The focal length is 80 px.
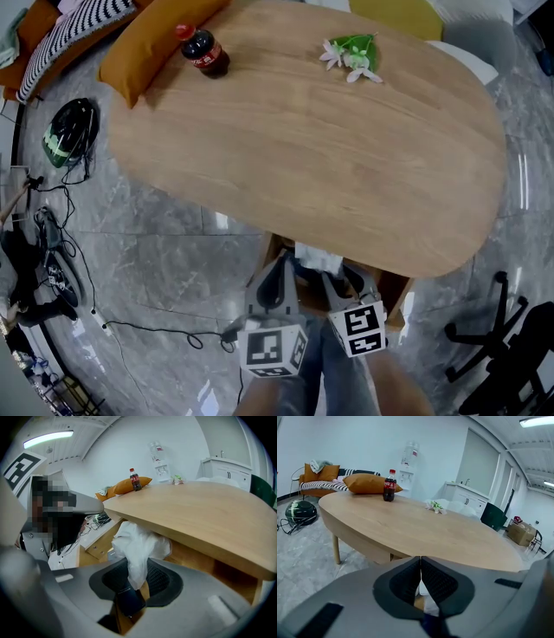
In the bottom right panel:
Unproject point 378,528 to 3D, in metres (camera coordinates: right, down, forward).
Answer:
(-0.088, 0.004, 0.194)

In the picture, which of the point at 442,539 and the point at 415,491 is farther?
the point at 415,491

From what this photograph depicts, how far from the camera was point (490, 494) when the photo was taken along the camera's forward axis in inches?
74.97

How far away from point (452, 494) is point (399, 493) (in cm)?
94.8

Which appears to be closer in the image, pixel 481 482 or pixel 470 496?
pixel 470 496

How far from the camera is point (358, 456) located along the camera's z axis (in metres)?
1.14

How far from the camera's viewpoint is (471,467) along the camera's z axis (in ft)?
4.93

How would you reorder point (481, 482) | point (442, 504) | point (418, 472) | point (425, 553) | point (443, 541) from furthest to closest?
1. point (481, 482)
2. point (418, 472)
3. point (442, 504)
4. point (443, 541)
5. point (425, 553)

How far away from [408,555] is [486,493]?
298.6cm

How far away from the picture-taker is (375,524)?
205mm

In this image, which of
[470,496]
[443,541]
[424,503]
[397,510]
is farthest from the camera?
[470,496]

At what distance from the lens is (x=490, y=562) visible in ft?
0.51

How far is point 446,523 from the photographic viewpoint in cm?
31.3

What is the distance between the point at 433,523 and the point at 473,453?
97.20 inches

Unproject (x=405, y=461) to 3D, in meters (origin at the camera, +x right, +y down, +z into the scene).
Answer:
(-0.173, -1.077, 1.116)

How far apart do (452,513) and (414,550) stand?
40.7cm

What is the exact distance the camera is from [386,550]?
0.16m

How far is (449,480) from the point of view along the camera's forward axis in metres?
1.56

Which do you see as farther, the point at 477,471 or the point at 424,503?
the point at 477,471

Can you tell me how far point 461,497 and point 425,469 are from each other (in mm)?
904

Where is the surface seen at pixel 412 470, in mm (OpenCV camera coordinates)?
(-68, -916, 1181)

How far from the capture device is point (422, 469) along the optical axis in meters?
1.43

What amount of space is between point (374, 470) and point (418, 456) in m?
0.92
